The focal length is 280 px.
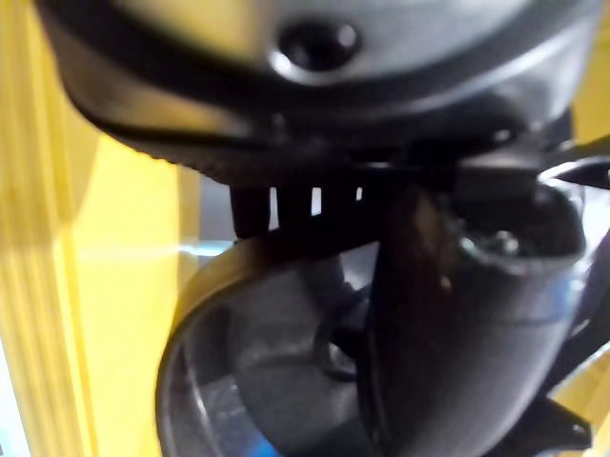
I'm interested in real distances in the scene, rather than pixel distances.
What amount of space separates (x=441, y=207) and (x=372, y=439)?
0.06 m

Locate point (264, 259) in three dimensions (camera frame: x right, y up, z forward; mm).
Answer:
(-16, -5, 85)

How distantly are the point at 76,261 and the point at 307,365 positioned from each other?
0.20 meters

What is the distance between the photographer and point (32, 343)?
206mm

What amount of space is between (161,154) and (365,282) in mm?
62

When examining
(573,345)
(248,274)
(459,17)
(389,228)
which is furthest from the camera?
(573,345)

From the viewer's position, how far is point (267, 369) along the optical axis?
101 mm

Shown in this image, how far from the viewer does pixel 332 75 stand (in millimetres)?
45

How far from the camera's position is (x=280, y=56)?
43 millimetres

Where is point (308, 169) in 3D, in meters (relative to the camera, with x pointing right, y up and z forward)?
(-0.002, 0.016, 0.062)

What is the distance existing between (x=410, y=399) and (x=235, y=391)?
0.07 m

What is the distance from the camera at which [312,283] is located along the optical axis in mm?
85

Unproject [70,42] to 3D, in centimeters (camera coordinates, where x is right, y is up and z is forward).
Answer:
(-3.6, 3.0, 4.1)

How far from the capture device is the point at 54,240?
182mm

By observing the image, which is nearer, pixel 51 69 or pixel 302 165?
pixel 302 165

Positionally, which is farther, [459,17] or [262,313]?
[262,313]

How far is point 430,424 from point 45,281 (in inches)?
9.51

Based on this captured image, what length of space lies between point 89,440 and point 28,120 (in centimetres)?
28.0

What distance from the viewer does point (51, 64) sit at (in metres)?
0.16

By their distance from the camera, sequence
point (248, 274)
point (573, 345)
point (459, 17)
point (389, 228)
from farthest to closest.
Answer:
point (573, 345) > point (248, 274) > point (389, 228) > point (459, 17)

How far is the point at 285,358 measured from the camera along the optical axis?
0.10 meters

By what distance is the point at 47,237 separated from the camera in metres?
0.18

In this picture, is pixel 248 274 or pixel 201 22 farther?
pixel 248 274
